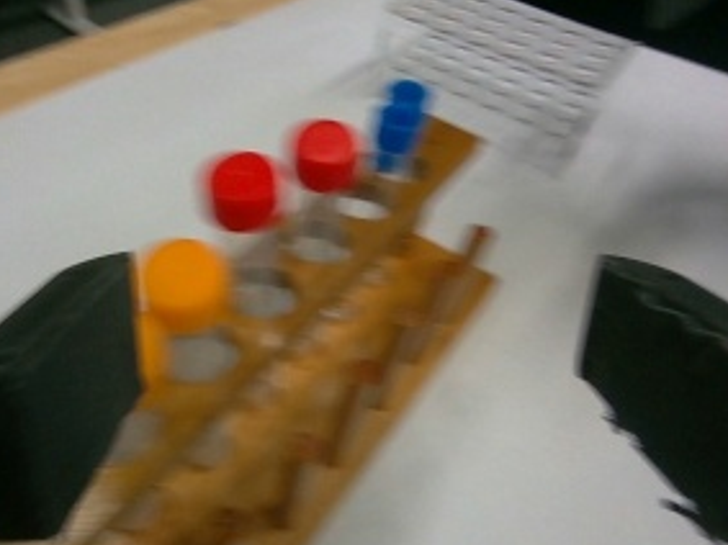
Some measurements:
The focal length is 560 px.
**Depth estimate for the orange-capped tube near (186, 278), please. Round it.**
Roughly 12cm

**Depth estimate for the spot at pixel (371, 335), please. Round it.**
Roughly 26cm

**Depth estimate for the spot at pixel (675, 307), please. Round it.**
Roughly 8cm

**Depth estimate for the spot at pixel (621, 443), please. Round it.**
Roughly 26cm

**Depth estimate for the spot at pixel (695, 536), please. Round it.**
Roughly 24cm

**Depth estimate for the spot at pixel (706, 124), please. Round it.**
Roughly 48cm

